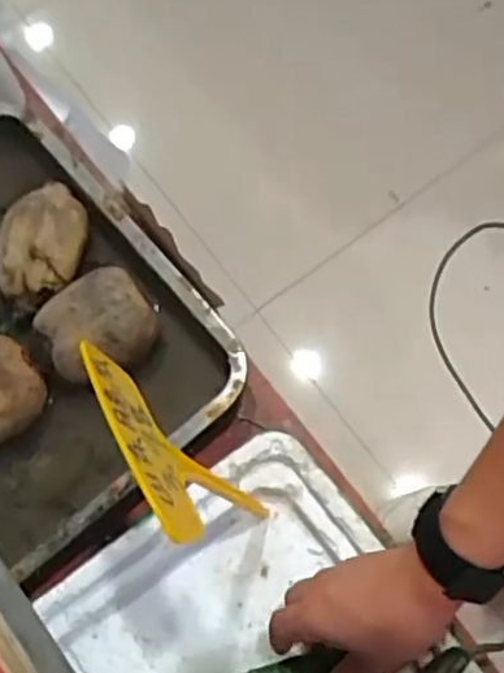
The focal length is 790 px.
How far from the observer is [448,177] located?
4.955 ft

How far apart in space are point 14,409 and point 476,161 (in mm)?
1140

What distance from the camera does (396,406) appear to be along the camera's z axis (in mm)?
1478

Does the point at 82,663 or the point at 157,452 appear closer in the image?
the point at 157,452

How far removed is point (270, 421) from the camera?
63.4 cm

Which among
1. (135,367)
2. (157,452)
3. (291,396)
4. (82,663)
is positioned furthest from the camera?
(291,396)

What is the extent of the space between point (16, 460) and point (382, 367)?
95.8 centimetres

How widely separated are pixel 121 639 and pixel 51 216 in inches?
13.04

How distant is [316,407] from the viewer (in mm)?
1459

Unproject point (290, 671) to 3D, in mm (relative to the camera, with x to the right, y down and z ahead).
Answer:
(26, 228, 515)

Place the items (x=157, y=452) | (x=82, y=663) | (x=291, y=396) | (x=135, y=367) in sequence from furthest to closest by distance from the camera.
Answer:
(x=291, y=396) → (x=135, y=367) → (x=82, y=663) → (x=157, y=452)

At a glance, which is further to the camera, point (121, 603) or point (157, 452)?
point (121, 603)

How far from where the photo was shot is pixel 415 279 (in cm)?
148.3

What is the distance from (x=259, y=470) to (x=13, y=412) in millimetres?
196

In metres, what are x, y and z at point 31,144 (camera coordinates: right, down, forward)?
(-0.187, -0.161, 0.710)

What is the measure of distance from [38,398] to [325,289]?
913mm

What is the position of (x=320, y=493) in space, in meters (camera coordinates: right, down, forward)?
(0.050, 0.115, 0.561)

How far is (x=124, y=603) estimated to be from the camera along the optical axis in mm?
575

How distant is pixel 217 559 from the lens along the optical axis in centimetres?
58.8

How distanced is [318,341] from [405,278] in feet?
0.669

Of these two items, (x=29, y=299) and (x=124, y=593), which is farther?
(x=29, y=299)

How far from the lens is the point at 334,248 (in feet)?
4.848

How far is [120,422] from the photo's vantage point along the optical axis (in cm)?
38.1
